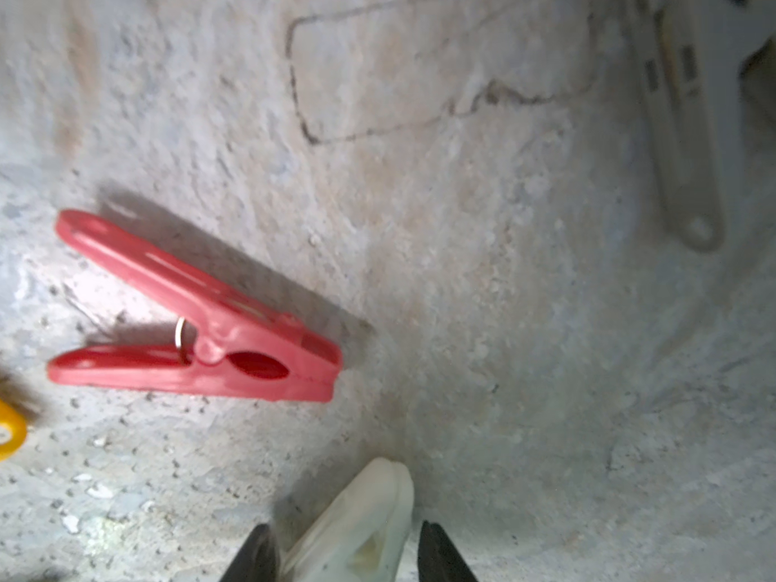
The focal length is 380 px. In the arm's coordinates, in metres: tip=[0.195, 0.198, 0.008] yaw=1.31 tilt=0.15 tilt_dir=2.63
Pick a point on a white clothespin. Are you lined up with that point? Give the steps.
White clothespin: pixel (356, 545)
Spot straight below the gripper: (340, 547)
Gap right in the picture: about 0.003 m
Gap up in the picture: about 0.003 m
Picture right, in the arm's axes = (cos(yaw), sin(yaw)) = (cos(1.31), sin(1.31)) = (0.258, 0.966)
Picture up, in the arm's axes = (-sin(yaw), cos(yaw)) = (-0.966, 0.258)
Move = gap right * picture right + gap up * picture up = 0.003 * (0.258, 0.966) + 0.003 * (-0.966, 0.258) = (-0.002, 0.004) m
Target = tip + move = (0.195, 0.198) + (-0.002, 0.004) = (0.193, 0.202) m
Length of the move = sqrt((-0.002)^2 + 0.004^2) = 0.004 m
Lined up (within 0.02 m)? 0.004 < 0.02, so yes
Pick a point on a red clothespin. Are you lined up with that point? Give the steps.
Red clothespin: pixel (210, 341)
Spot straight below the gripper: (340, 547)
Gap right in the picture: about -0.025 m
Gap up in the picture: about 0.054 m
Picture right, in the arm's axes = (cos(yaw), sin(yaw)) = (cos(1.31), sin(1.31)) = (0.258, 0.966)
Picture up, in the arm's axes = (-sin(yaw), cos(yaw)) = (-0.966, 0.258)
Move = gap right * picture right + gap up * picture up = -0.025 * (0.258, 0.966) + 0.054 * (-0.966, 0.258) = (-0.059, -0.010) m
Target = tip + move = (0.195, 0.198) + (-0.059, -0.010) = (0.136, 0.188) m
Length of the move = sqrt((-0.059)^2 + (-0.010)^2) = 0.060 m
Lined up (within 0.02 m)? 0.060 >= 0.02, so no
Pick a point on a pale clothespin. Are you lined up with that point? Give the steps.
Pale clothespin: pixel (683, 113)
Spot straight below the gripper: (340, 547)
Gap right in the picture: about 0.061 m
Gap up in the picture: about 0.092 m
Picture right, in the arm's axes = (cos(yaw), sin(yaw)) = (cos(1.31), sin(1.31)) = (0.258, 0.966)
Picture up, in the arm's axes = (-sin(yaw), cos(yaw)) = (-0.966, 0.258)
Move = gap right * picture right + gap up * picture up = 0.061 * (0.258, 0.966) + 0.092 * (-0.966, 0.258) = (-0.073, 0.083) m
Target = tip + move = (0.195, 0.198) + (-0.073, 0.083) = (0.122, 0.281) m
Length of the move = sqrt((-0.073)^2 + 0.083^2) = 0.111 m
Lined up (within 0.02 m)? 0.111 >= 0.02, so no
